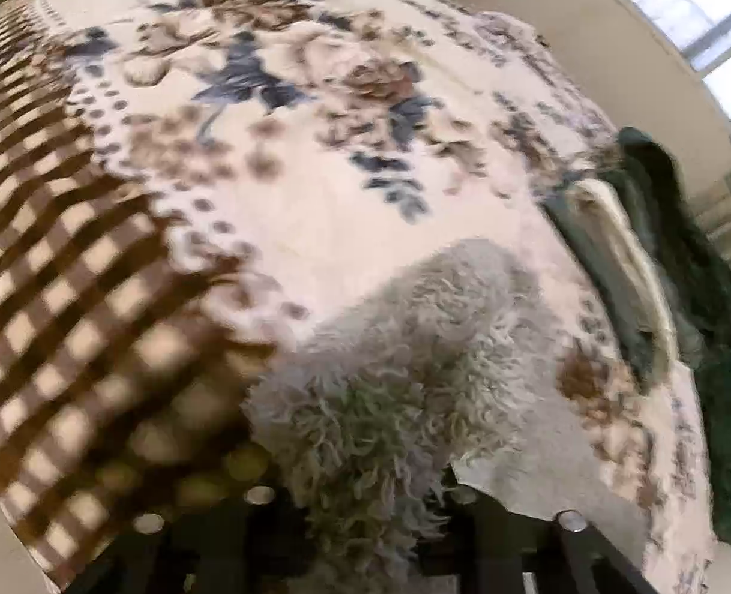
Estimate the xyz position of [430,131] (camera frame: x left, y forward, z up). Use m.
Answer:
(-0.070, 0.368, 0.181)

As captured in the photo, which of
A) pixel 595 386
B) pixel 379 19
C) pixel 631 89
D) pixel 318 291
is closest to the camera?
pixel 318 291

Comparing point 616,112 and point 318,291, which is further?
point 616,112

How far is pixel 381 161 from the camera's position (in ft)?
1.00

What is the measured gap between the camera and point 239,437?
162 mm

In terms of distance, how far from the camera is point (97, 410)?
13.4cm

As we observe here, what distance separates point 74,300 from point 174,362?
0.07 m

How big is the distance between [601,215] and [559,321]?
0.14m

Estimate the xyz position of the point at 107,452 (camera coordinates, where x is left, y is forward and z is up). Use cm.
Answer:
(12.0, 12.9, -7.0)

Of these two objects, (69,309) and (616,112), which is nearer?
(69,309)

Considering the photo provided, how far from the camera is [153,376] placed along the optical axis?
15.4 cm

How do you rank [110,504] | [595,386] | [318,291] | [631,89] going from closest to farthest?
[110,504] → [318,291] → [595,386] → [631,89]

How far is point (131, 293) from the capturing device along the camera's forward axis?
0.16 m

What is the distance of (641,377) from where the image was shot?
416 millimetres

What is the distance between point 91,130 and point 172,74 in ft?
0.32

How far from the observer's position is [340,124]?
0.30 m

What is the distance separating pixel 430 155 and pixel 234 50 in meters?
0.22

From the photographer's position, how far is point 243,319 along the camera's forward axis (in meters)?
0.19

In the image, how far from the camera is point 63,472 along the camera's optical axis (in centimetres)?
11.3

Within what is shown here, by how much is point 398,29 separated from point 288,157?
0.41 meters

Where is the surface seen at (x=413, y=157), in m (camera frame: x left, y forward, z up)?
(-0.045, 0.331, 0.133)

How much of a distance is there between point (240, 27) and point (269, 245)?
290mm

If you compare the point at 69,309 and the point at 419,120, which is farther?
the point at 419,120
